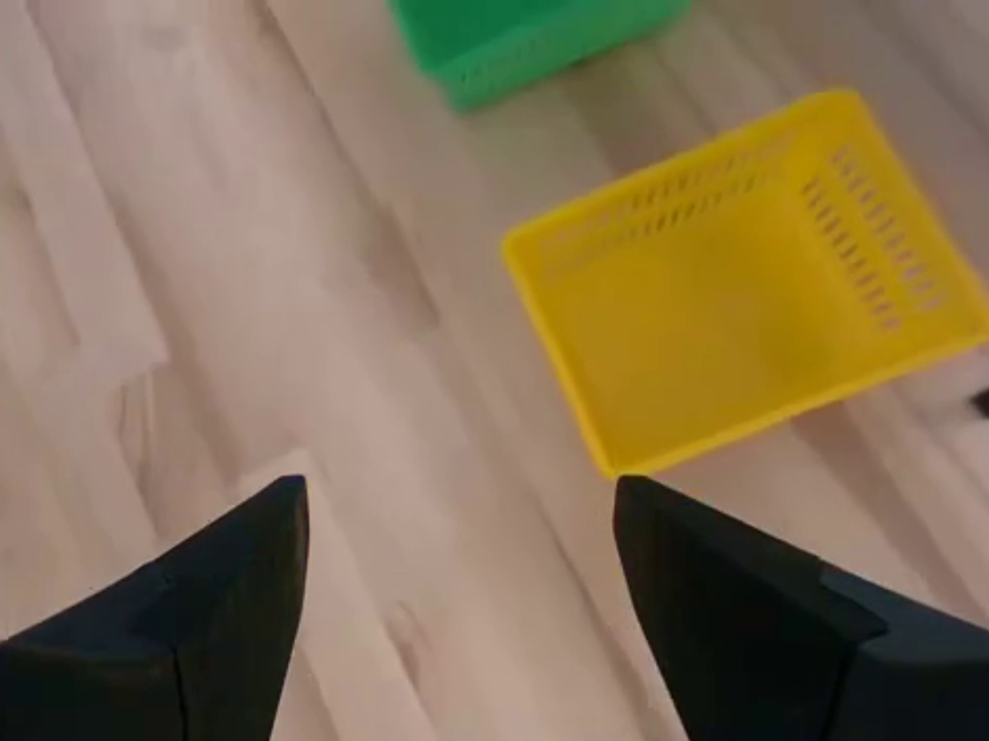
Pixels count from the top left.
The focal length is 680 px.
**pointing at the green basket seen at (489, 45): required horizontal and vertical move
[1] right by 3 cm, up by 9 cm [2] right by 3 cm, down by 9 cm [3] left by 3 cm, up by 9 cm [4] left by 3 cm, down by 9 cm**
1

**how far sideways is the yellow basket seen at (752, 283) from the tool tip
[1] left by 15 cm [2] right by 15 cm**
2

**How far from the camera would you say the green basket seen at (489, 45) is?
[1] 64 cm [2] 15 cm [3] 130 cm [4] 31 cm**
4

